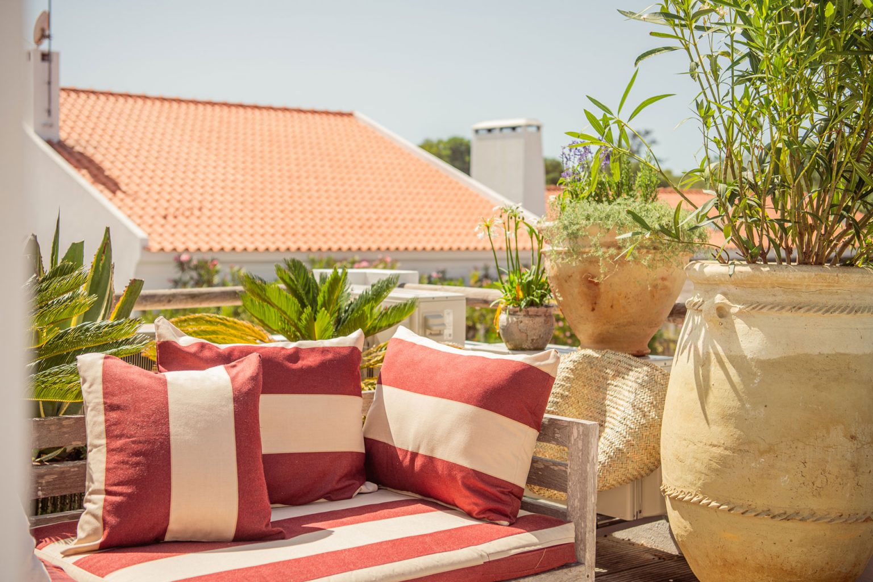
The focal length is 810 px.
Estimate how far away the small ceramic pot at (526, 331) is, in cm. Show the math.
Endpoints: (498, 328), (554, 328)
Real size ≈ 22.9 cm
Size in the image = 554 - 498 = 56 px
Depth = focal length * real size / size in the image = 810 * 22.9 / 56 = 331.2 cm
